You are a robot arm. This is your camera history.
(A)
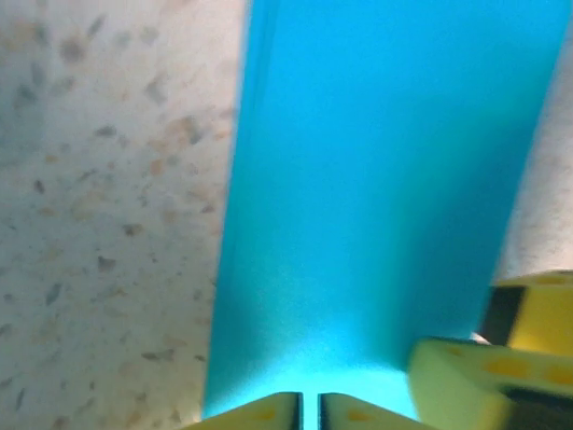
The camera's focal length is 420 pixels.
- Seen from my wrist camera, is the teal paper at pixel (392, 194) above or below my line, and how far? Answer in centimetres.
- Up: 3.8 centimeters.
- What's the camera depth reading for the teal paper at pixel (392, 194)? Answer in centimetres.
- 10.9 centimeters.
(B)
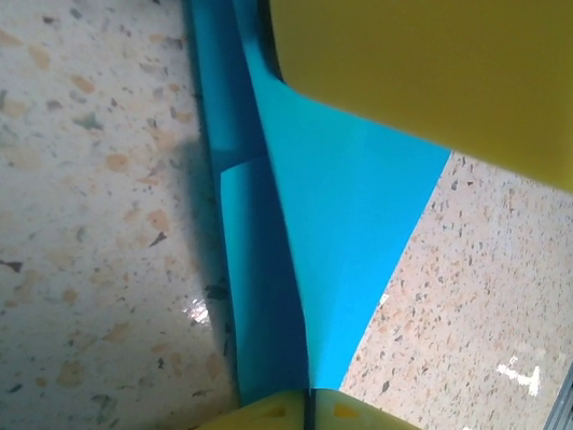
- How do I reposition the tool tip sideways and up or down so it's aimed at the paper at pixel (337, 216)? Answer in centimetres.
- Right: 0.6 centimeters, then up: 4.0 centimeters.
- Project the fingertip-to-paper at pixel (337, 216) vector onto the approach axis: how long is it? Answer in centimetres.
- 1.8 centimeters.
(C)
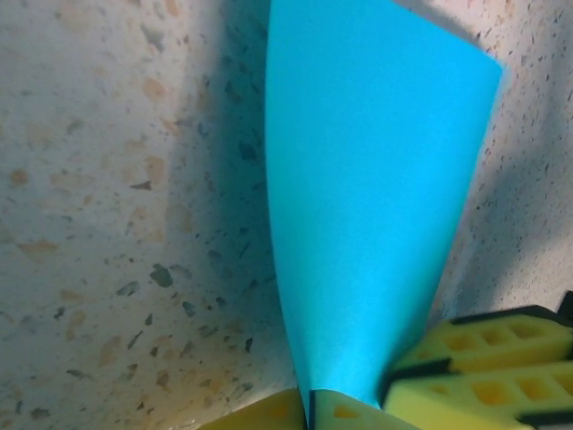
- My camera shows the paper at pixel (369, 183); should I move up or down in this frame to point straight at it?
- Up.
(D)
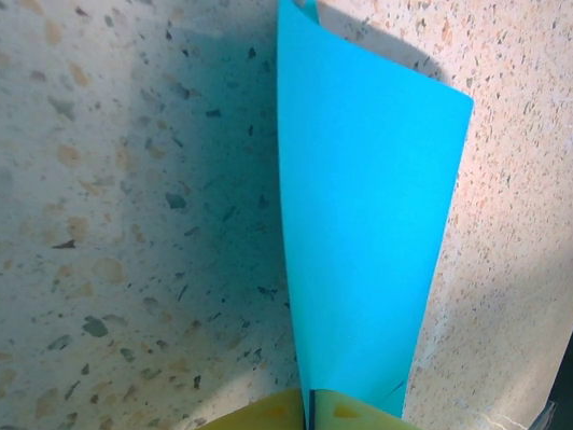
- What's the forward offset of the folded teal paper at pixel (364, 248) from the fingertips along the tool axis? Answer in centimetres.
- 3.7 centimeters.
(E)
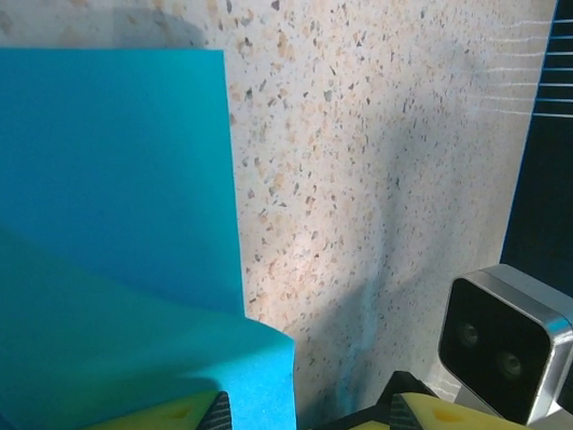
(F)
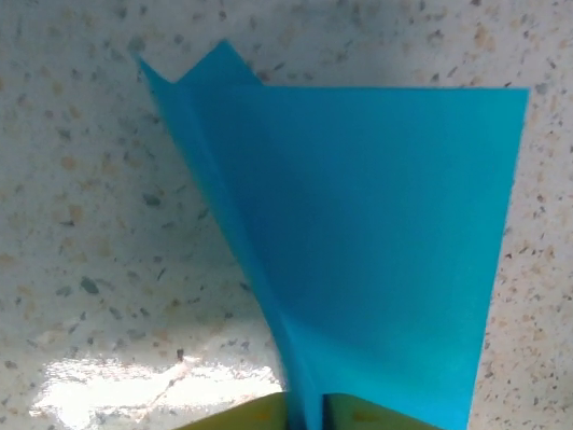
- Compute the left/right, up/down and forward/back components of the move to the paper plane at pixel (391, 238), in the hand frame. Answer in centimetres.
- Right: 2.3 centimeters, then up: 2.3 centimeters, then forward: 4.4 centimeters.
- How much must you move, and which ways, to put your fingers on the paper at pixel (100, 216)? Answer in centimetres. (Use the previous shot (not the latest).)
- Left: 3.7 centimeters, then up: 4.6 centimeters, then back: 0.0 centimeters.
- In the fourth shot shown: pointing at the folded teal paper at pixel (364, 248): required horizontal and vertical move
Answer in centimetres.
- Right: 1.4 centimeters, then up: 2.3 centimeters.
